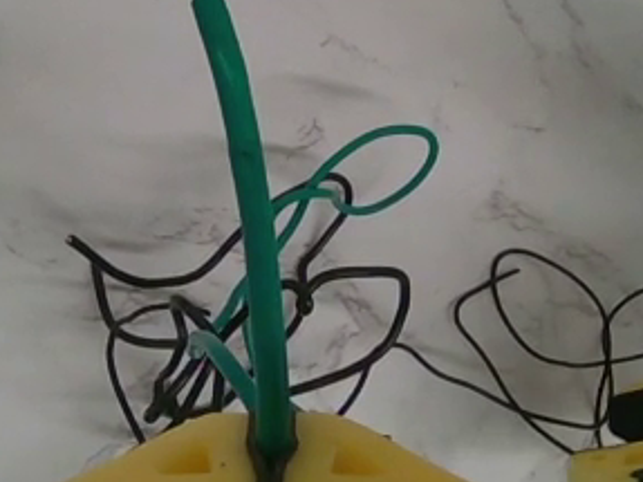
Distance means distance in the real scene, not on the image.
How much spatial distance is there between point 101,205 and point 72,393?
5.6cm

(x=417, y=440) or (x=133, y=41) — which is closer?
(x=133, y=41)

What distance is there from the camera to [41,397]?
242mm

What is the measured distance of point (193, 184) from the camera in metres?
0.276

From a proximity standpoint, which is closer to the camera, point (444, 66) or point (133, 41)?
point (133, 41)

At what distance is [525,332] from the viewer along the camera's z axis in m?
0.340

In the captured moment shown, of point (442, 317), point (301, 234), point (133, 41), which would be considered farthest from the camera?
point (442, 317)

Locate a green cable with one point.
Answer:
[245,175]

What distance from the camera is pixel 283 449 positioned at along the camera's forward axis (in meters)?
0.084

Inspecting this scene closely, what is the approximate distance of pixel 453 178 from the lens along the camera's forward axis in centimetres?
33.3

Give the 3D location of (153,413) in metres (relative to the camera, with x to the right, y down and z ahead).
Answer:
(-0.050, 0.050, 0.257)

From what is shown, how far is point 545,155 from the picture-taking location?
36.0cm

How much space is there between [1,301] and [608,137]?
0.859 feet

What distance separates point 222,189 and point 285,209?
23 mm

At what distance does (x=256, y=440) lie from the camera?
8.6 centimetres

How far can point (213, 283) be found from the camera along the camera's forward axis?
27.5cm

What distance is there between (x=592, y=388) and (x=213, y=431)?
0.967 feet

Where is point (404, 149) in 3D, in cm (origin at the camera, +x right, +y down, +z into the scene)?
(3.0, -3.4, 32.3)
